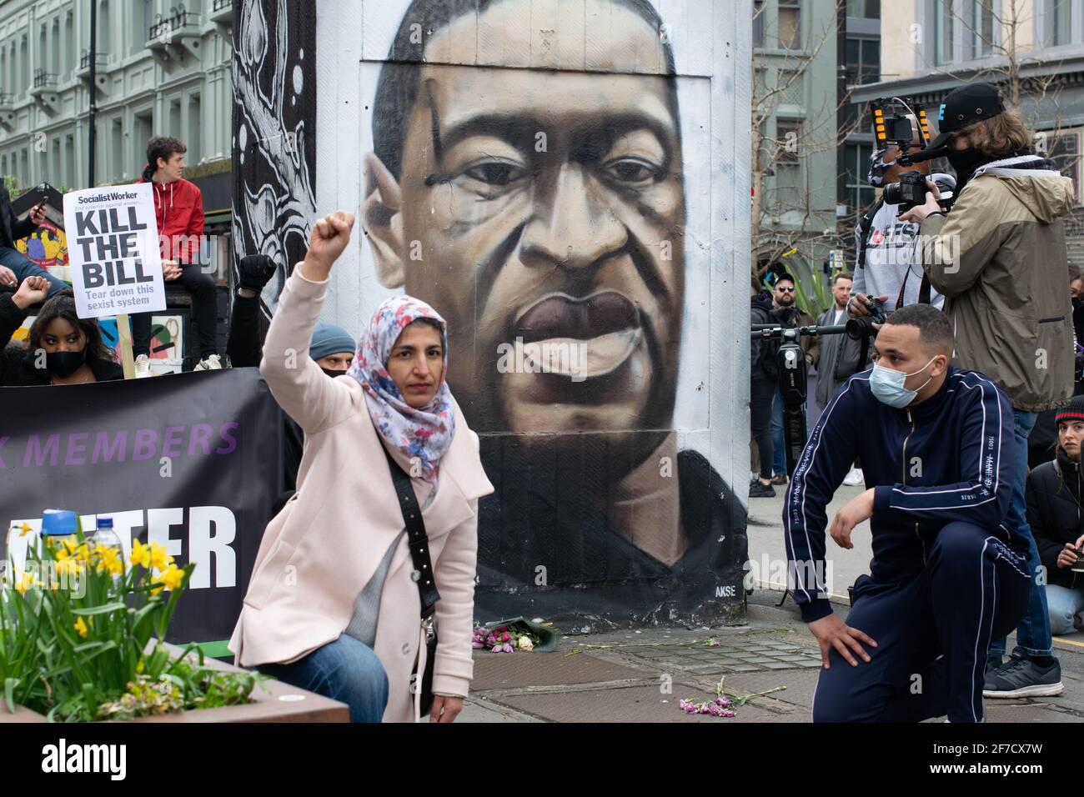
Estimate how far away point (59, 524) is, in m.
3.650
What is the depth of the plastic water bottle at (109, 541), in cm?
393.9
